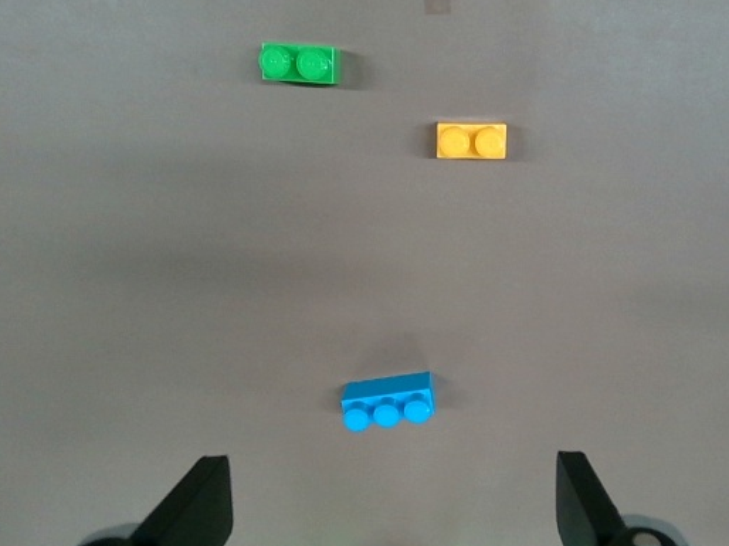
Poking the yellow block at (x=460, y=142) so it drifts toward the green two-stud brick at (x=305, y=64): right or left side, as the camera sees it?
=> right
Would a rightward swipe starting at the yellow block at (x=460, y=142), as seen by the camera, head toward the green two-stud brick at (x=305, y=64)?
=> no
